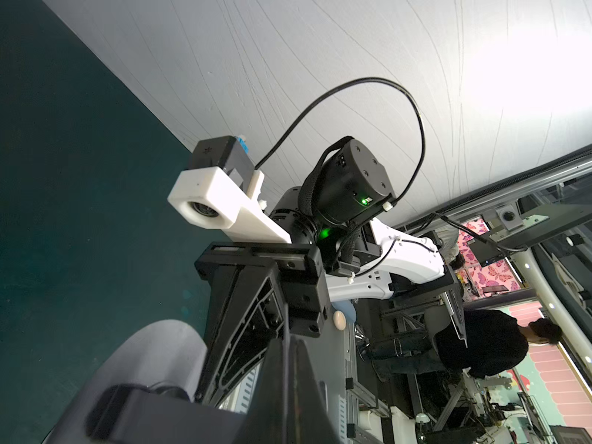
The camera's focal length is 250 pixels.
### I need to know which of pixel (133,249) and pixel (48,307) is farther from the camera.
pixel (133,249)

### Distance of pixel (70,391) from the lens in centimetres?
30.7 cm

### Is pixel (35,380) nearer to the point the photo was taken from than pixel (352,159)? Yes or no?
no

### what is distance of pixel (290,352) to the camera
I need it in centimetres.
8.5 cm

### Estimate how far from the lens pixel (70,259) is. I need it in centimetres.
35.1 cm

### what's the real distance pixel (35,380) to pixel (290,352)
I need it in centimetres.
38.7 cm

